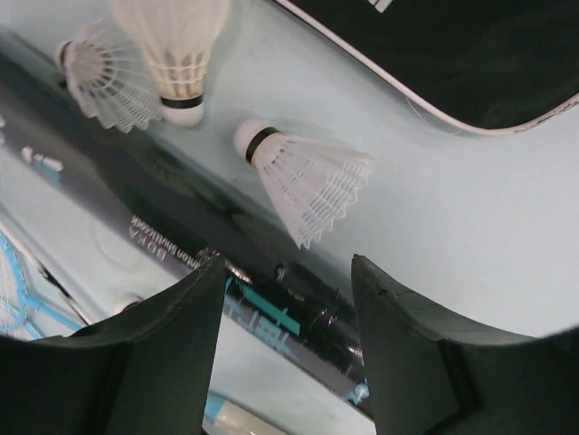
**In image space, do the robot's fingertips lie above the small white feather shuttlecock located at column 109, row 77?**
no

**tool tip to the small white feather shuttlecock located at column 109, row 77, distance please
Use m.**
0.189 metres

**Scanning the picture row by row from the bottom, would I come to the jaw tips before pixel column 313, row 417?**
no

